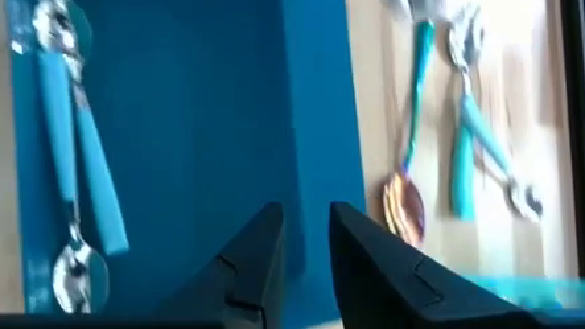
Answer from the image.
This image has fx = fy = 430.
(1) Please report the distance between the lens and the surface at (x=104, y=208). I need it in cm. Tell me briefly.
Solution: It's 25.2 centimeters away.
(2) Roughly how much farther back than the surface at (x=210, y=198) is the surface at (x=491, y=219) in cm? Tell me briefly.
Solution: 11.5 centimeters more distance.
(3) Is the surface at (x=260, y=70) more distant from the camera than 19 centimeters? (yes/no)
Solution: yes
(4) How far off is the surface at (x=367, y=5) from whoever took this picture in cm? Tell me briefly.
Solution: Looks like 35.8 centimeters.
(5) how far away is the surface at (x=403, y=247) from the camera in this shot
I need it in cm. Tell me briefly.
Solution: That's 8.1 centimeters.
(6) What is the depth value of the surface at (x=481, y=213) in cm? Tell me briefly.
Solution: Close to 40.0 centimeters.
